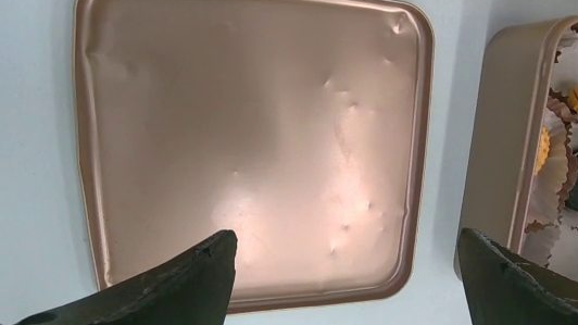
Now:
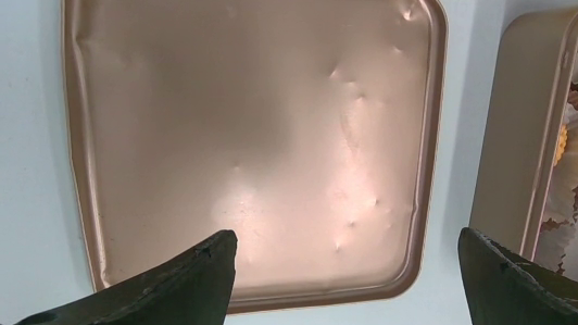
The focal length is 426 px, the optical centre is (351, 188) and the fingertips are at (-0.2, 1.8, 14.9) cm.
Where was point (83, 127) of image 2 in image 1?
[90, 133]
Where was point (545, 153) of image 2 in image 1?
[528, 157]
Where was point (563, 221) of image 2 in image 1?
[548, 223]
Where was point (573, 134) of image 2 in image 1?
[555, 140]
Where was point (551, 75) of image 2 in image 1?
[531, 84]
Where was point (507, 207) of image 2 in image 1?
[494, 209]
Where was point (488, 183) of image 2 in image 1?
[475, 187]
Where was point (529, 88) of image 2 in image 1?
[511, 96]
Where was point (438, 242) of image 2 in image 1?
[429, 245]
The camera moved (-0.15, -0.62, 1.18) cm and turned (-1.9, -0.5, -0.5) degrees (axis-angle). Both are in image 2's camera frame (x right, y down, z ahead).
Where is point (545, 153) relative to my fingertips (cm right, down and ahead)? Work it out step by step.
Same point in image 1: (528, 157)
Lens distortion: small
Without the rotation = (528, 157) rotated by (1.9, 0.5, 0.5) degrees = (533, 144)
Shift in x = 533 − 545 = -12 px
Pixels from centre = 533 − 351 = 182 px
Depth = (focal length × move right − pixels from centre × move ahead) / shift = (426 × (-0.15) − 182 × 1.18) / (-12) = (-63.9 − 214.76) / (-12) = -278.66 / (-12) = 23.2 cm
Right of the camera = (x − centre x) × depth / focal length = (545 − 351) × 23.2 / 426 = 10.6 cm
Down from the camera = (y − centre y) × depth / focal length = (153 − 188) × 23.2 / 426 = -1.9 cm
From the fingertips = (right, down, depth) − fingertips = (10.6, -1.9, 23.2) − (-0.2, 1.8, 14.9) = (10.8, -3.7, 8.3) cm
Between the fingers? no
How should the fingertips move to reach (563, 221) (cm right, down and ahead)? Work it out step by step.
Same point in image 1: (548, 223)
Lens distortion: small
Without the rotation = (548, 223) rotated by (1.9, 0.5, 0.5) degrees = (552, 211)
Shift in x = 552 − 563 = -11 px
Pixels from centre = 552 − 351 = 201 px
Depth = (focal length × move right − pixels from centre × move ahead) / shift = (426 × (-0.15) − 201 × 1.18) / (-11) = (-63.9 − 237.18) / (-11) = -301.08 / (-11) = 27.4 cm
Right of the camera ≈ 13.8 cm
Down from the camera ≈ 2.1 cm
From the fingertips = (right, down, depth) − fingertips = (13.8, 2.1, 27.4) − (-0.2, 1.8, 14.9) = (14.0, 0.3, 12.5) cm
Between the fingers? no
